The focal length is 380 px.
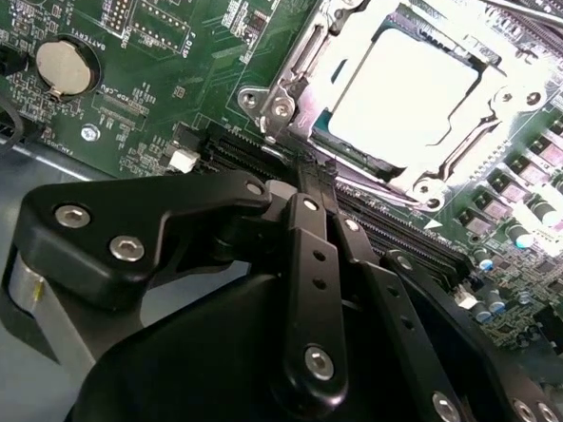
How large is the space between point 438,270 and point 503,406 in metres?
0.12

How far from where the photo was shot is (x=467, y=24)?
0.13m

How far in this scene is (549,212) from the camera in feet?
0.53

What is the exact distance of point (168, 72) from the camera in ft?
0.47

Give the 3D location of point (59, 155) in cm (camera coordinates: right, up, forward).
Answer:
(-9.7, 2.4, 16.3)

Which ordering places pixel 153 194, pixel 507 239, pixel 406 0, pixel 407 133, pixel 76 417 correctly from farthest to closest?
pixel 507 239 → pixel 407 133 → pixel 406 0 → pixel 153 194 → pixel 76 417

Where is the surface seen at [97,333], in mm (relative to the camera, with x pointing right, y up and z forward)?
(-32, -21, 65)

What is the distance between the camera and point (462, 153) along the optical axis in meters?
0.15

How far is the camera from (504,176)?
0.16 meters

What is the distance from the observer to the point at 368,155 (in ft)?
0.51

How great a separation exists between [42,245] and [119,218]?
15 millimetres

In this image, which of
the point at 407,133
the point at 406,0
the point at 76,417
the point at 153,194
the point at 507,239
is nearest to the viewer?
the point at 76,417

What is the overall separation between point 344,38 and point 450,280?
0.13 m

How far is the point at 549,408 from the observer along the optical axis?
0.08 meters

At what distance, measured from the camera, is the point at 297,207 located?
0.11 m

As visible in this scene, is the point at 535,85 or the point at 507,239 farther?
the point at 507,239

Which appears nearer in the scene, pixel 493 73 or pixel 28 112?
pixel 493 73

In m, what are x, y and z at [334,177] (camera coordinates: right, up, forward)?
(0.021, 0.014, 0.154)

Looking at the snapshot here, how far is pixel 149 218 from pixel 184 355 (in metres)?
0.03

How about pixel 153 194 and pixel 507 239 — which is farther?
pixel 507 239

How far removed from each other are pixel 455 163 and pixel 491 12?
56 millimetres

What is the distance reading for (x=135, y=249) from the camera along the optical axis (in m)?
0.07

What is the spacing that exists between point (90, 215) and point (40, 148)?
0.365ft
